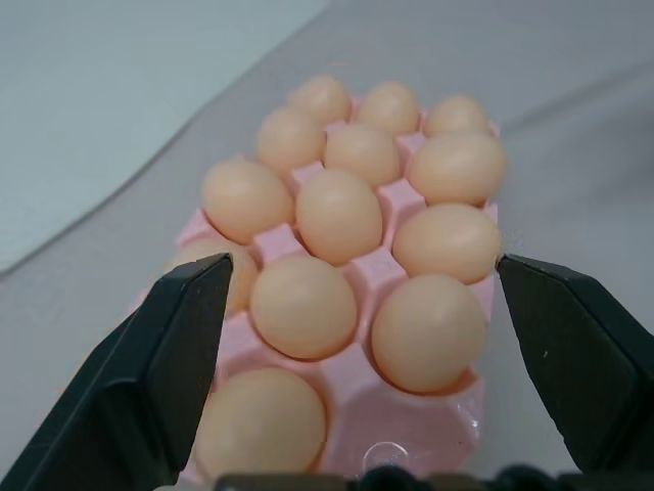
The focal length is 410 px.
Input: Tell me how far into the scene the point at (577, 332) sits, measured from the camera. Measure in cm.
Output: 7.2
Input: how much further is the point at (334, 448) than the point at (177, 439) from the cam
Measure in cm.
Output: 6.5
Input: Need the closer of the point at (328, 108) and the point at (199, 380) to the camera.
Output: point at (199, 380)
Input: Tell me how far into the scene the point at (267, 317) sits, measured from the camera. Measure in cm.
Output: 14.0
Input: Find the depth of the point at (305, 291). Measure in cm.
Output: 14.1
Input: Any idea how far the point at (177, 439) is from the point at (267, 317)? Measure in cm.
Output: 7.3
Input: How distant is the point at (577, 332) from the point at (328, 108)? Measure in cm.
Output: 19.8
